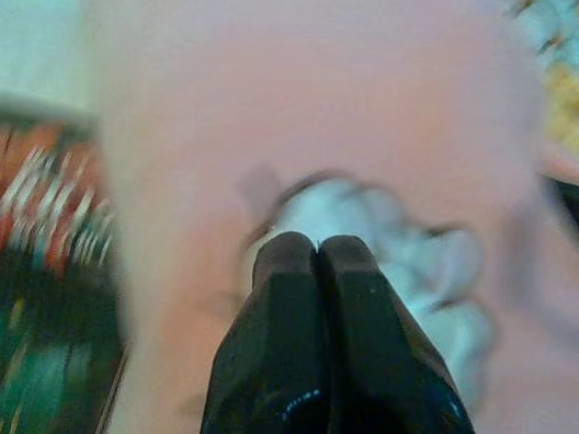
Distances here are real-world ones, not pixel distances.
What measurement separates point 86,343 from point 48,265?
47 millimetres

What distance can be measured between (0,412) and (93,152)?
0.145 meters

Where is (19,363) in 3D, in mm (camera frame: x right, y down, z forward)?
(-120, 65, 194)

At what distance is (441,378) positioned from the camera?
64 millimetres

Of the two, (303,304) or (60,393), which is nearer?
(303,304)

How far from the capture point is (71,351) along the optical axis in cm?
20.1

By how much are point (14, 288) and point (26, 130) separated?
0.110 meters

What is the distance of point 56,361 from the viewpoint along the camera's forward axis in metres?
0.198

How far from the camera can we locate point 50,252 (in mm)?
226

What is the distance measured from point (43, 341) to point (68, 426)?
1.60 inches

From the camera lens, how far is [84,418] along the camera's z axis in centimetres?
18.7

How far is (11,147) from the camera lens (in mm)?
260

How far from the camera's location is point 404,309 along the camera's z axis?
72 millimetres

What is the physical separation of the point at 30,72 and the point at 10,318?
7.41 inches

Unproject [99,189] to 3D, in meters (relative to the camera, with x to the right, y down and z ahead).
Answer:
(-0.108, -0.016, 0.249)

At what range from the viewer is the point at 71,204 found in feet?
0.797

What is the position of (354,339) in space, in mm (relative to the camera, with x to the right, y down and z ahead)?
(9, 18, 64)

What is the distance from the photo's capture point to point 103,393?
194 mm

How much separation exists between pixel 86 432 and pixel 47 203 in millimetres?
123

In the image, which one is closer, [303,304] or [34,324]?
[303,304]
